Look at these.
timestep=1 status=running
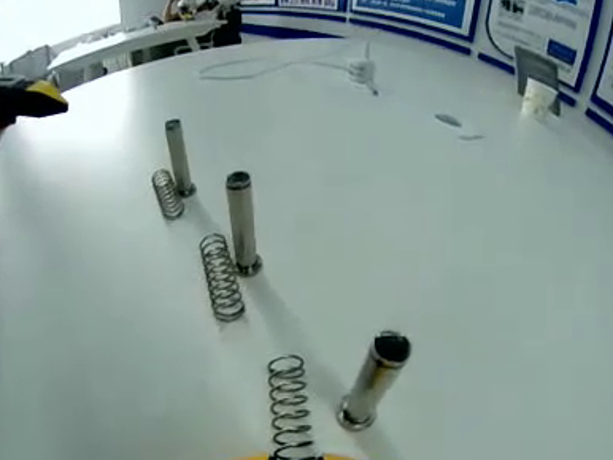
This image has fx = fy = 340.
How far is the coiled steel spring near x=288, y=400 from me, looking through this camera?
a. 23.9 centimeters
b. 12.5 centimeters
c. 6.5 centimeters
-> b
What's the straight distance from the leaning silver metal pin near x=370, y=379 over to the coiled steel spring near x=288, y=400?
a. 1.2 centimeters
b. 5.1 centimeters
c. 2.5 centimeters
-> b
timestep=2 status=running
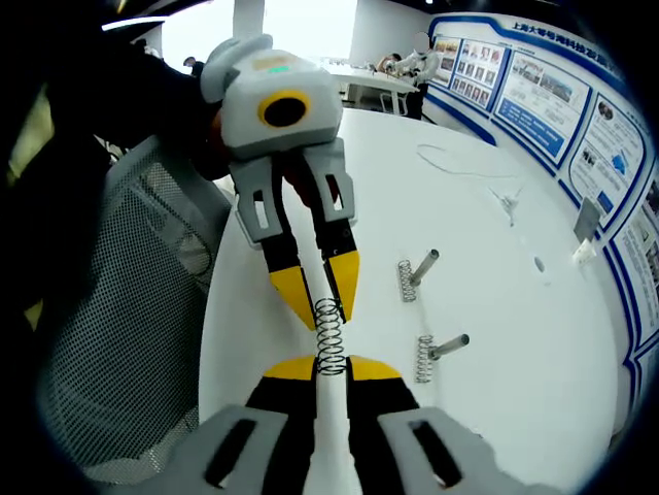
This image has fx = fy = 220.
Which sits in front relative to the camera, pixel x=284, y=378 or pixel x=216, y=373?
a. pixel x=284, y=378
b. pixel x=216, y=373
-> a
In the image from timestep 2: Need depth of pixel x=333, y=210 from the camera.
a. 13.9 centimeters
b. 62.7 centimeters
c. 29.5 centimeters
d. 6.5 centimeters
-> a
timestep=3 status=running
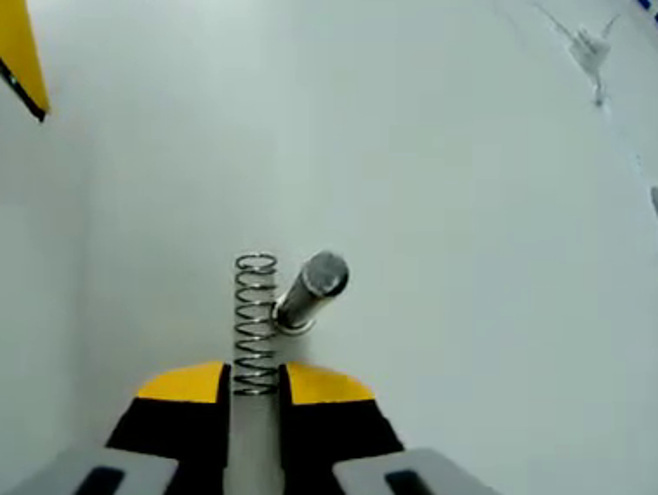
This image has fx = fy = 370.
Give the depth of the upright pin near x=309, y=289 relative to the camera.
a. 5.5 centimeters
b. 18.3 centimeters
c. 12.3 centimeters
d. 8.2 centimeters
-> d
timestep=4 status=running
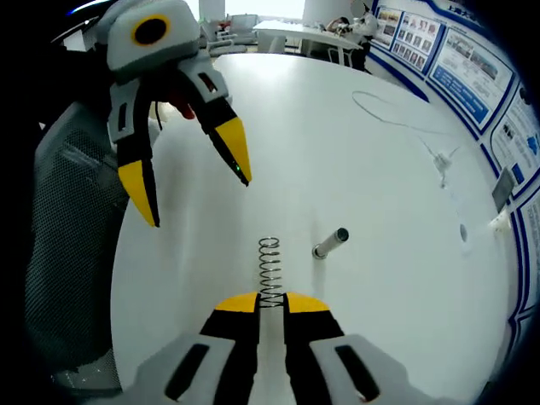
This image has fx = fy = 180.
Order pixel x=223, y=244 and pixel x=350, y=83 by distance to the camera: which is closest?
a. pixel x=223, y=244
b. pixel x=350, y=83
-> a
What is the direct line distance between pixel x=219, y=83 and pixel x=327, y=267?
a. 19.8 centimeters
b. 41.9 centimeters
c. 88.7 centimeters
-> a
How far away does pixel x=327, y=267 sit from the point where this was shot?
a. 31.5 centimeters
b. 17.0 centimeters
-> b
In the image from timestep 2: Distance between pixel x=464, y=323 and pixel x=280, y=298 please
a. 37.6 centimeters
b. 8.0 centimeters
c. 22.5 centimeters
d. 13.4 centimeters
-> c
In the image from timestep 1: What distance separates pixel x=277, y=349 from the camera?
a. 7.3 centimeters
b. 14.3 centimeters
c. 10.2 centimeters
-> b
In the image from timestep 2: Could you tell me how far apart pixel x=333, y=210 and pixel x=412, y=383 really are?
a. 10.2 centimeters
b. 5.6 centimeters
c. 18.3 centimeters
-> c
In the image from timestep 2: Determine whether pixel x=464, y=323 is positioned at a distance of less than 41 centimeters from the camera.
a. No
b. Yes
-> b
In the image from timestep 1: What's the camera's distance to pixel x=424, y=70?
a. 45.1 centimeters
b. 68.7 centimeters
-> b
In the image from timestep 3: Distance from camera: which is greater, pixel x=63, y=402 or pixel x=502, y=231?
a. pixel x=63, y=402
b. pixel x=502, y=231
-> b
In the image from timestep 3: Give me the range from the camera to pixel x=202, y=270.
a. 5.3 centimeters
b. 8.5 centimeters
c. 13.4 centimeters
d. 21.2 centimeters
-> c
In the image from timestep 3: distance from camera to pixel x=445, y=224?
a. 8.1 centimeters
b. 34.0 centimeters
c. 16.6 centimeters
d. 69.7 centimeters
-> c
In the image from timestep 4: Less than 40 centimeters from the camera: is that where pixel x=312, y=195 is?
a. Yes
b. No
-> a
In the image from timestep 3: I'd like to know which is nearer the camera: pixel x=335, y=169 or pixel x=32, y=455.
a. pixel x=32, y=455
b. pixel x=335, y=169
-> a
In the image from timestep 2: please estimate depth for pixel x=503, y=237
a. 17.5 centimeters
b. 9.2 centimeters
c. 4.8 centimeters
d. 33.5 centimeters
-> d
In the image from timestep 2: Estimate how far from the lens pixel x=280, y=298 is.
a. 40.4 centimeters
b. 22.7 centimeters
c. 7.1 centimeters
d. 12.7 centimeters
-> b
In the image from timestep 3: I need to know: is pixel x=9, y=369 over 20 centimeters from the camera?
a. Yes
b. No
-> b
